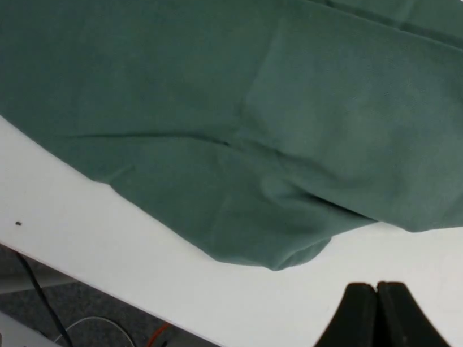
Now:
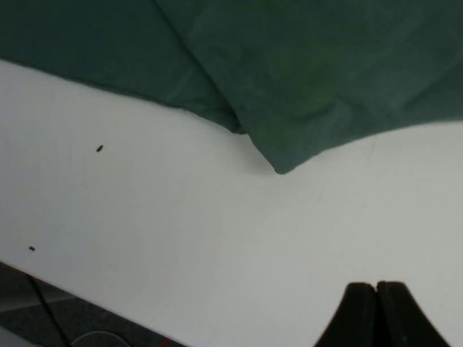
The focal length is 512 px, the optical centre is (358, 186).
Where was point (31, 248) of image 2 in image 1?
[18, 223]
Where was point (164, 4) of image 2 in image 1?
out of view
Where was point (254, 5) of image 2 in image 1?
out of view
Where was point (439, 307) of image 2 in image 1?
[442, 288]
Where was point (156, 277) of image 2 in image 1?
[148, 255]
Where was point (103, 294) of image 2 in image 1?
[94, 272]
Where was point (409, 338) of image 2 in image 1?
on the gripper
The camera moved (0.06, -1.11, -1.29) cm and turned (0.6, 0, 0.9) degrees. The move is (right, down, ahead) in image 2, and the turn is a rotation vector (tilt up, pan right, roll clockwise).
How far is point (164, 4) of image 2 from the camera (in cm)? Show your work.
Match in image 1: out of view, so can't triangulate
Depth by eye ≈ 35.0 cm
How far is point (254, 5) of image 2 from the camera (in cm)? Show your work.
Match in image 1: out of view, so can't triangulate
Depth by eye ≈ 32.7 cm
